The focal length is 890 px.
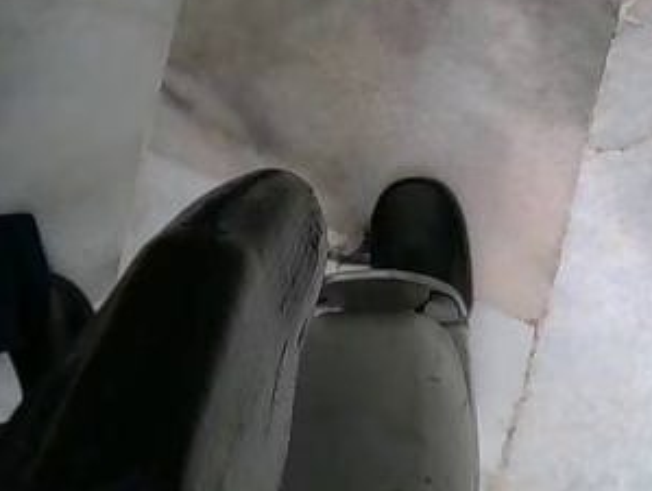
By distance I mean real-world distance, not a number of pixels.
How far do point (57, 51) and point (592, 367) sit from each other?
44.2 centimetres

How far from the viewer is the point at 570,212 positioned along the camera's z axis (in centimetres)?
59.3

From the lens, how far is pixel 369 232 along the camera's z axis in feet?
2.008

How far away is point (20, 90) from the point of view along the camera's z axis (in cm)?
64.9

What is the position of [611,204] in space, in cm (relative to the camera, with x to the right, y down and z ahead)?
(19.8, -2.8, 58.7)

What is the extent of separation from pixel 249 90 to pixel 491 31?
175 mm

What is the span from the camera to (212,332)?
0.220 feet

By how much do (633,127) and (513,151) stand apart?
8.4cm

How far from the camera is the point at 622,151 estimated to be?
1.904ft

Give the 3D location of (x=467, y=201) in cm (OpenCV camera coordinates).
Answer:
(10.0, -3.0, 60.5)

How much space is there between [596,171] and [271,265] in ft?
1.787

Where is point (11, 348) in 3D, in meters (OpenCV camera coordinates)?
(-0.213, 0.068, 0.639)

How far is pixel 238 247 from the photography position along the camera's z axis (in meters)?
0.074

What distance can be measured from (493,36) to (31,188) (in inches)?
13.86

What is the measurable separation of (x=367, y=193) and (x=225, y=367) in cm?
55.2

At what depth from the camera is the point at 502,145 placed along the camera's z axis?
23.38 inches

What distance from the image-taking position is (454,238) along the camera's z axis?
58.4cm

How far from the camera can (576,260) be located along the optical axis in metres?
0.598
